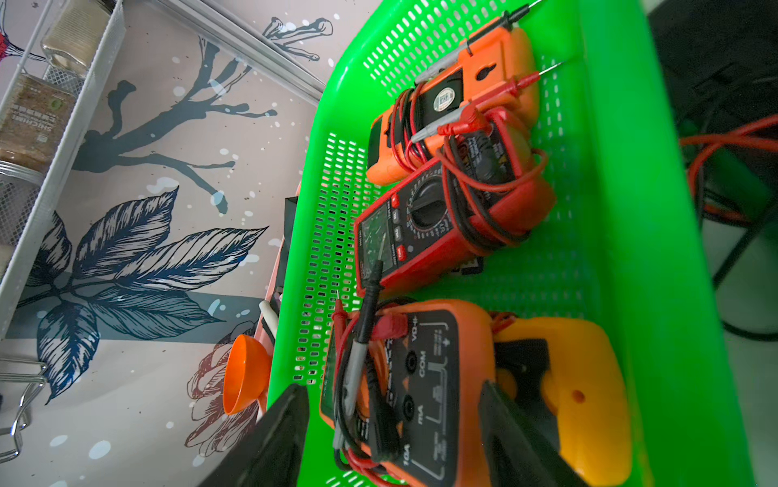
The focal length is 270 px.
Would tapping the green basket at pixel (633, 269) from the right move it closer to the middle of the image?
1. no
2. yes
2. yes

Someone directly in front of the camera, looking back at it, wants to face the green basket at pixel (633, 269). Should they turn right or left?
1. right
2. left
2. left

